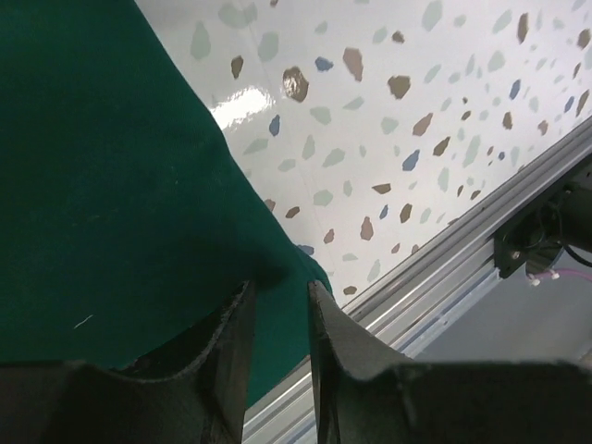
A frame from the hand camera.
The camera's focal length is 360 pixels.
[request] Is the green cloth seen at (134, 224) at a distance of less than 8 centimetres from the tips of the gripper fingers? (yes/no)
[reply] yes
